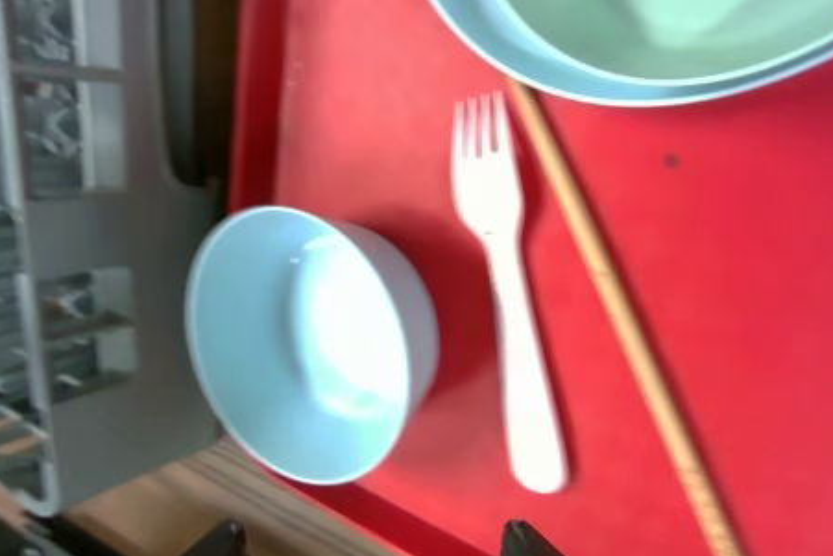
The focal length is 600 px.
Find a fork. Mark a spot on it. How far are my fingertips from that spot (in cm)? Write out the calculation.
Where the fingertips would meet: at (371, 549), depth ≈ 9.5 cm
Fork: at (486, 191), depth ≈ 22.1 cm
Ahead = object depth − fingertip depth = 22.1 − 9.5 = 12.6 cm
Right of the fingertips ≈ 4.2 cm
Down from the fingertips ≈ -8.6 cm
Distance = √(ahead² + right² + down²) = √(12.6² + 4.2² + (-8.6)²) = 15.8 cm
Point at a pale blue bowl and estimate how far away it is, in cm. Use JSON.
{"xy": [311, 318], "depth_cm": 29.8}
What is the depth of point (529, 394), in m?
0.237
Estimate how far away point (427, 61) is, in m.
0.233
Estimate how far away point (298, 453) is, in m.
0.275
